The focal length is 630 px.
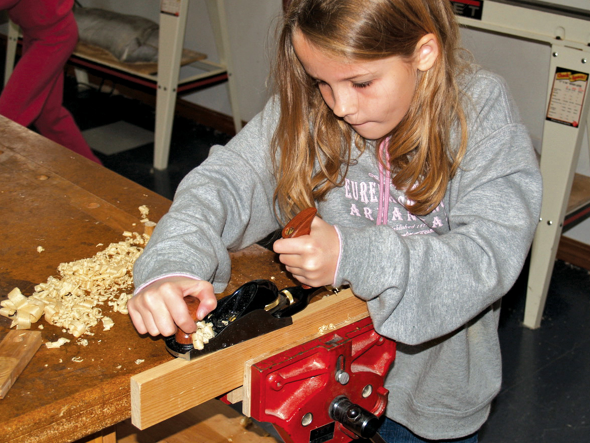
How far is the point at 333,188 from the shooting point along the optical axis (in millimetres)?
1140

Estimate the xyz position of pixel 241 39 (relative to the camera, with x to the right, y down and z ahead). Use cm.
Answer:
(-33, -110, 383)

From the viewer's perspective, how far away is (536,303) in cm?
239

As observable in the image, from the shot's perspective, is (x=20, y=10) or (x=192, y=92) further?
(x=192, y=92)

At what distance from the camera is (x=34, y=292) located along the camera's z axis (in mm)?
976

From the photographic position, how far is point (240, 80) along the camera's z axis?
3946mm

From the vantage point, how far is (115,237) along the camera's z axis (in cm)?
114

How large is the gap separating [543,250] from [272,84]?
1.55 m

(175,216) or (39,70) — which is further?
(39,70)

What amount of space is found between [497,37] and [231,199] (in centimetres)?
203

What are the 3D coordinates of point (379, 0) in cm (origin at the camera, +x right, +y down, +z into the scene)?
(12, -31, 90)

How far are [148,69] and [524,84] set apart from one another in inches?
81.0

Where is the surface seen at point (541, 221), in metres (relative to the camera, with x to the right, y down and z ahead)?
(0.90, 0.00, 2.27)

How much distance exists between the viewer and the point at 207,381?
0.79m

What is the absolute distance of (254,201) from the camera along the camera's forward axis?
1.14 m

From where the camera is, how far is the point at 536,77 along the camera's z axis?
2650mm

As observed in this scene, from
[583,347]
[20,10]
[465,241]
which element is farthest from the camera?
[20,10]

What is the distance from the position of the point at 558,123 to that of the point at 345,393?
1612 mm

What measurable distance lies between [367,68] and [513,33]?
1262 mm

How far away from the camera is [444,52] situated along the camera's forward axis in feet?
3.23

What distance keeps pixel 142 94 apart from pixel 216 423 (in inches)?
146

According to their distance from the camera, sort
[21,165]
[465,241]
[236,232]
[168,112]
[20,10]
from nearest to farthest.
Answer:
[465,241] → [236,232] → [21,165] → [20,10] → [168,112]

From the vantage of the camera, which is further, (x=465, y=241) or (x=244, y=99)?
(x=244, y=99)
